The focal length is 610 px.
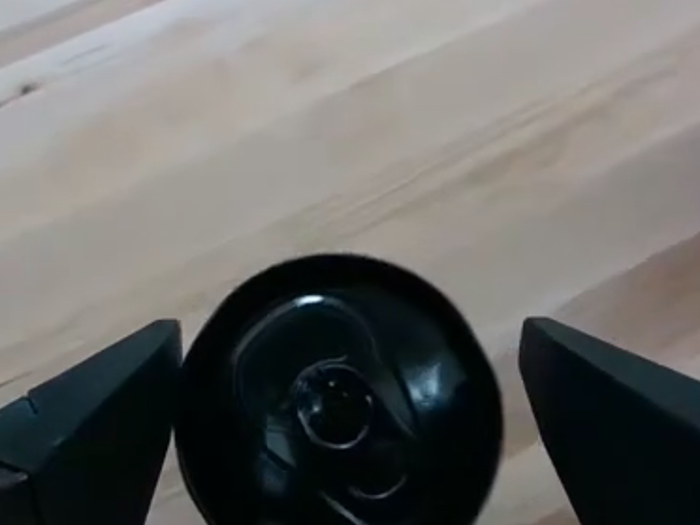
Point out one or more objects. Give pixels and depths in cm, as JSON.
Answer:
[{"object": "black-topped can", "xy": [339, 411], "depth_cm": 9.0}]

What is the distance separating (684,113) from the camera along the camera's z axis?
29.7cm

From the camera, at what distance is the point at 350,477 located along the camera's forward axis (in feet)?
0.287

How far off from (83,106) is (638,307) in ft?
0.884

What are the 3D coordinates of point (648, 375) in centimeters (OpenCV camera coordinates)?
(3.9, 1.5, 8.4)

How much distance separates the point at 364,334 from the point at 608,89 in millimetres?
255

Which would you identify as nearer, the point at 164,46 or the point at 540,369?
the point at 540,369

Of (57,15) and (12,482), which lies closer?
(12,482)

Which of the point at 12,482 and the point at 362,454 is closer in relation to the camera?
the point at 12,482

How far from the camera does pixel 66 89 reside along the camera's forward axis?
11.19 inches

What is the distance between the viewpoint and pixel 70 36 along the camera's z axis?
29.2 cm

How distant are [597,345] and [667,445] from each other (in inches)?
0.92

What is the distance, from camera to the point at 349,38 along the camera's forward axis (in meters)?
0.299

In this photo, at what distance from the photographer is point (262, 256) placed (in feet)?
0.881

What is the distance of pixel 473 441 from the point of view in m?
0.092

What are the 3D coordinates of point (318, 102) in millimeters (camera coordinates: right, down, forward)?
(-15, -77, 289)

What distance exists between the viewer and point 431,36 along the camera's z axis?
0.302 m

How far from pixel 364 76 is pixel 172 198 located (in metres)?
0.109
